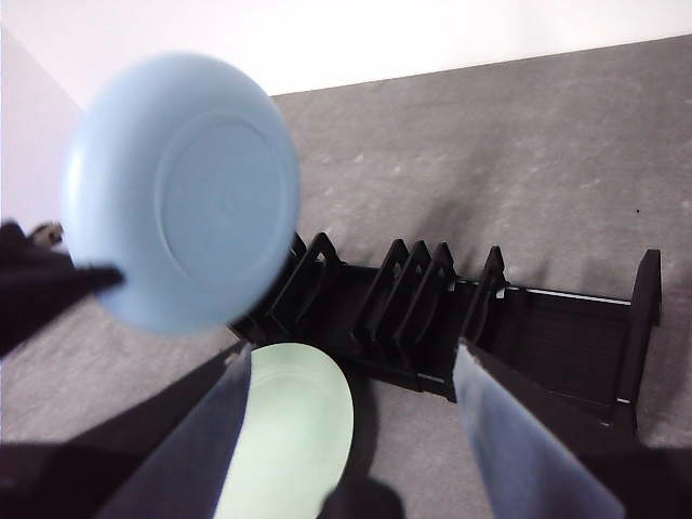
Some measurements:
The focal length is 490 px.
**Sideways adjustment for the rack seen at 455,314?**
Probably 9.4 cm right.

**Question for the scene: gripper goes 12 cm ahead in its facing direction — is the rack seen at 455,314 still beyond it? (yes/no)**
Yes

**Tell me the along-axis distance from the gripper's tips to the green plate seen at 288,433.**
Around 25.2 cm forward.

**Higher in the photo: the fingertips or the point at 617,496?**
The fingertips are higher in the photo.

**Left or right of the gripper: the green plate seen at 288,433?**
Left, no doubt.

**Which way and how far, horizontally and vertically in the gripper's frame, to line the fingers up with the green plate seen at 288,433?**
It's 6.2 cm left and 24.7 cm down.

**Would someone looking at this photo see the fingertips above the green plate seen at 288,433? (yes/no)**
Yes.

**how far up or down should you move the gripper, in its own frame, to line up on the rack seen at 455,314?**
You'd move 13.8 cm down.

